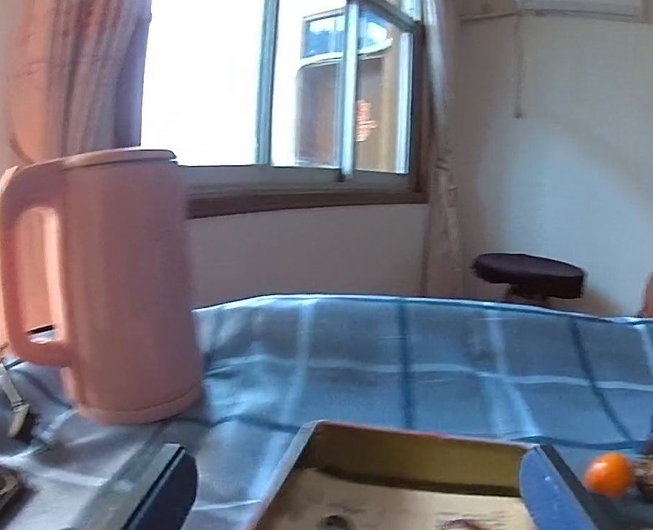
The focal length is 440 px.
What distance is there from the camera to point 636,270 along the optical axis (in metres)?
2.031

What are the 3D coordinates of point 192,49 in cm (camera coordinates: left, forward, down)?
(42.6, 123.2, -69.6)

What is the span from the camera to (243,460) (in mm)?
288

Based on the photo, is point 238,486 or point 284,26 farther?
point 284,26

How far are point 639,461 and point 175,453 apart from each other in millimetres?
320

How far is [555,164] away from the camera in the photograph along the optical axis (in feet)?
7.403

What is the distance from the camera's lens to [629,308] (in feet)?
6.805

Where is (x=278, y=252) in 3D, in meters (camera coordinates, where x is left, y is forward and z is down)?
(0.171, 1.546, -0.044)

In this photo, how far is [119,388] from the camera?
0.328m

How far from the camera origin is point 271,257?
1.519 m

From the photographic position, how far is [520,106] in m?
2.325

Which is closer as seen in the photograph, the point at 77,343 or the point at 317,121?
the point at 77,343

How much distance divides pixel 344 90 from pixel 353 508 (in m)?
1.876

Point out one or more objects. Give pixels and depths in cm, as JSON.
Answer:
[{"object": "tall pink kettle", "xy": [112, 284], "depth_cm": 32.2}, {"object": "black stool", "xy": [527, 273], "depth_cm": 195.4}, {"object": "shallow pink tray", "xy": [405, 441], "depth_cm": 25.5}]

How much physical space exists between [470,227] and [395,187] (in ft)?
2.138

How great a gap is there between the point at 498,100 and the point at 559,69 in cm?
44.0

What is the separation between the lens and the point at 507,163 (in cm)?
242.9

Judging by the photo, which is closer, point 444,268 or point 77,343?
point 77,343
